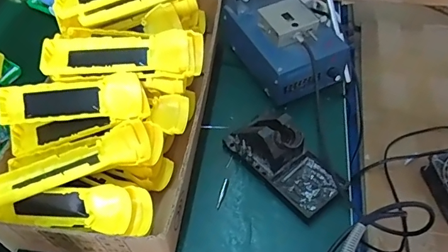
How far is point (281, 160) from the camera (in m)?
0.47
